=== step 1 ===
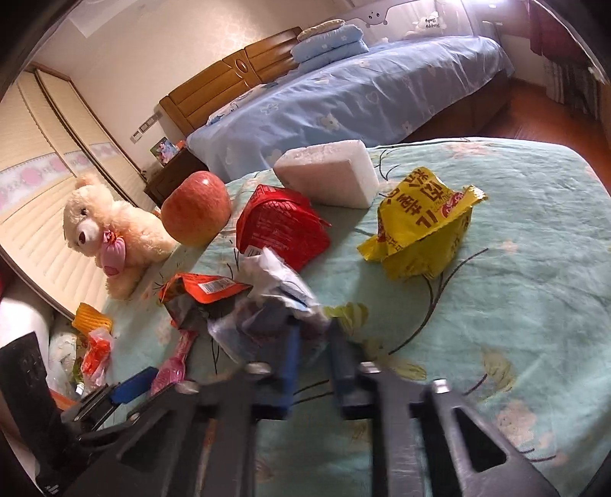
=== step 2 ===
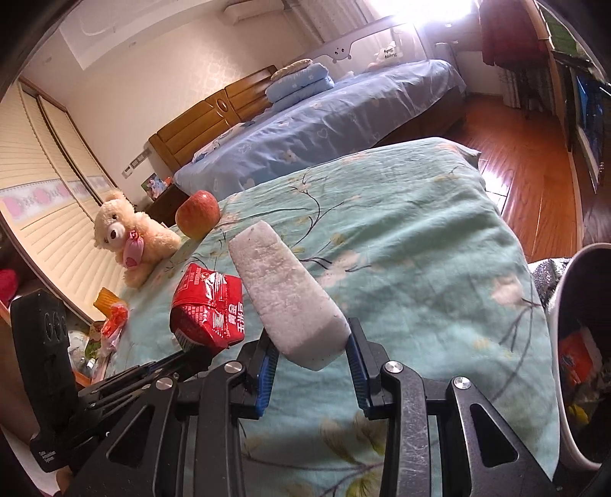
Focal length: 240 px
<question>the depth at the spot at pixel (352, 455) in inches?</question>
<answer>around 3.8 inches</answer>
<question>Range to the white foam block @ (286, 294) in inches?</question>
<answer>around 3.8 inches</answer>
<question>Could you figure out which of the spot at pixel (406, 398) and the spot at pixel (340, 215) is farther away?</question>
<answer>the spot at pixel (340, 215)</answer>
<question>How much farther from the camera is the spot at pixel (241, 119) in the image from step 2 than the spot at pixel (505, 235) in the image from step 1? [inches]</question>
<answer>84.2 inches</answer>
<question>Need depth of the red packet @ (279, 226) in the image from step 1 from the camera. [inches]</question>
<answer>around 6.2 inches</answer>
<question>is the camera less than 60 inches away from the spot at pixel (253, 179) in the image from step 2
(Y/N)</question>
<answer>Y</answer>
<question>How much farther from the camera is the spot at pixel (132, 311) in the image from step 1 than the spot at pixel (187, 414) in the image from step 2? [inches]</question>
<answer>8.8 inches</answer>
